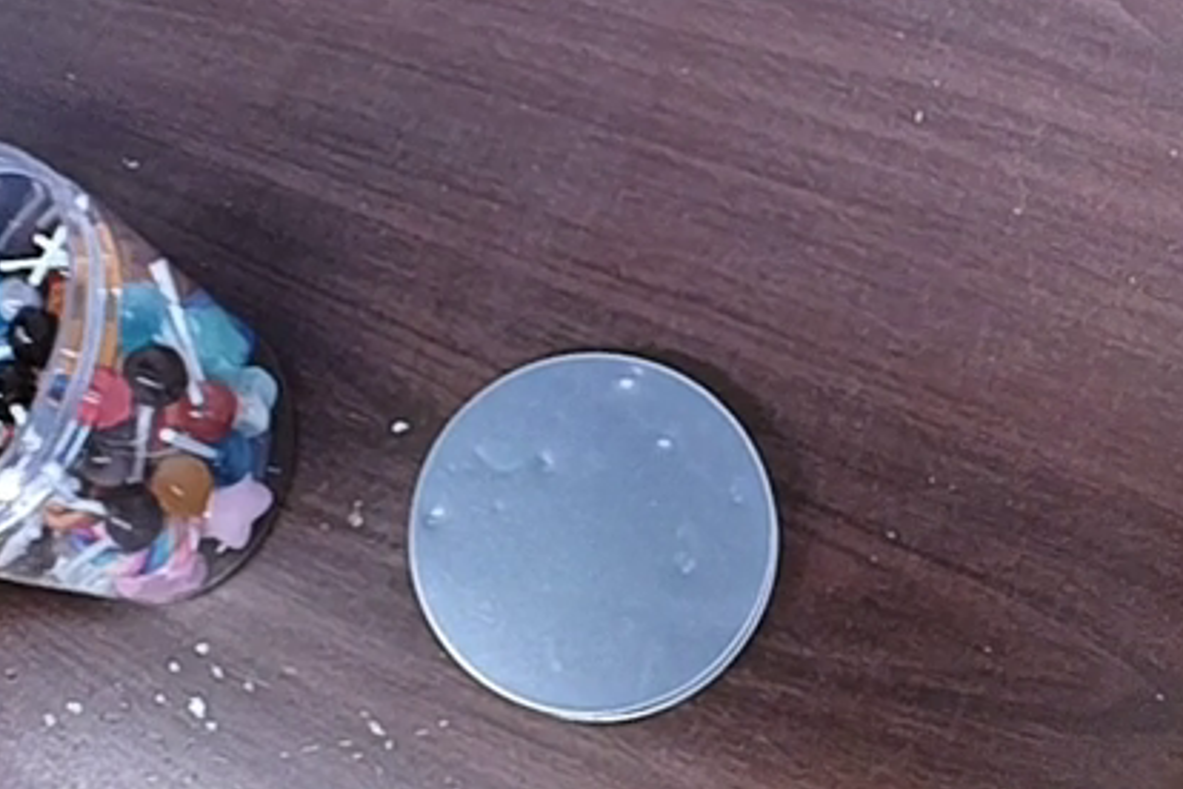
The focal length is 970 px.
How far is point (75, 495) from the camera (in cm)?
17.0
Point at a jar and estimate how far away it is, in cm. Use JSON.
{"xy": [7, 327], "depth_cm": 19.3}
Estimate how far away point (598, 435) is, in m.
0.222
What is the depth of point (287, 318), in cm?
25.7
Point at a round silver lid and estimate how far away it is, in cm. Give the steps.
Position in the image: (592, 510)
Edges: (417, 485), (769, 586)
Size in pixels = √((769 − 417)² + (586 − 485)²) = 366 px
True size ≈ 8.4 cm
Depth = focal length × true size / size in pixels = 970 × 8.4 / 366 = 22.3 cm
